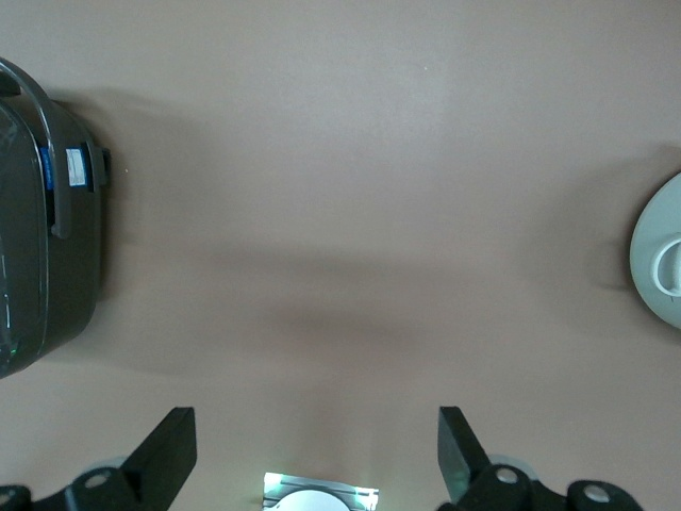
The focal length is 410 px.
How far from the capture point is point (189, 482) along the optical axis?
0.715 meters

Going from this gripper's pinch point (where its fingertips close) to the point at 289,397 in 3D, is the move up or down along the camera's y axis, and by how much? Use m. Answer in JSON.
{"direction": "down", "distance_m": 0.160}

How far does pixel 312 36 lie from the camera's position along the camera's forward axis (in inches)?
21.14

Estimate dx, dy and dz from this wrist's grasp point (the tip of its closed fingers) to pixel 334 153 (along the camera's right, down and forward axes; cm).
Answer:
(-0.2, -20.9, 40.7)

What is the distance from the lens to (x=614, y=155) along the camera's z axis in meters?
0.552

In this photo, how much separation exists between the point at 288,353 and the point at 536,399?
0.396 m

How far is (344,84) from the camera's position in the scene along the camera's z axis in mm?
549

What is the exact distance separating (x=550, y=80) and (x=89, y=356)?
31.47 inches

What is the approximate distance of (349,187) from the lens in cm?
58.1

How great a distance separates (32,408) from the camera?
0.696 meters

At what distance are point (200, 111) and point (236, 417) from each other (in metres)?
0.480

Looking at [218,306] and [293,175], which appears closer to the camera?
[293,175]

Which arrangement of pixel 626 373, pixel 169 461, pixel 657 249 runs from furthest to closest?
1. pixel 626 373
2. pixel 657 249
3. pixel 169 461

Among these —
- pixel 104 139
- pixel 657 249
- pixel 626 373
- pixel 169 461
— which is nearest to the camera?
pixel 169 461

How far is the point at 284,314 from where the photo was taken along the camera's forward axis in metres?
0.631

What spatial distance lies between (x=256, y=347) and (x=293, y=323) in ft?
0.238

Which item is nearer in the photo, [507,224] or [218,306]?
[507,224]

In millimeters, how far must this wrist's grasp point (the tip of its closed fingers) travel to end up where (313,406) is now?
533

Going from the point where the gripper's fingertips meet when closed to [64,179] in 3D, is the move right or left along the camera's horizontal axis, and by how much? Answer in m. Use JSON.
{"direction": "left", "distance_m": 0.309}

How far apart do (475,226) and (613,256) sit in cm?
20.3

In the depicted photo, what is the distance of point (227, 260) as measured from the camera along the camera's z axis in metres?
0.616

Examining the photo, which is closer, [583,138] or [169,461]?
[169,461]

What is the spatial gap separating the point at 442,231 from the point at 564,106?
227mm

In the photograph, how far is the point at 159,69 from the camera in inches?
21.90

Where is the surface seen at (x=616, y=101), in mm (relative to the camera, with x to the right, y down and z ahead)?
(358, -208, 536)

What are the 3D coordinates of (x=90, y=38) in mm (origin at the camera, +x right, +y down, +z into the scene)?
(-341, -298, 551)

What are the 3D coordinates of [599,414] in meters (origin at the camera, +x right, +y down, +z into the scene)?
(0.403, 0.244, 0.644)
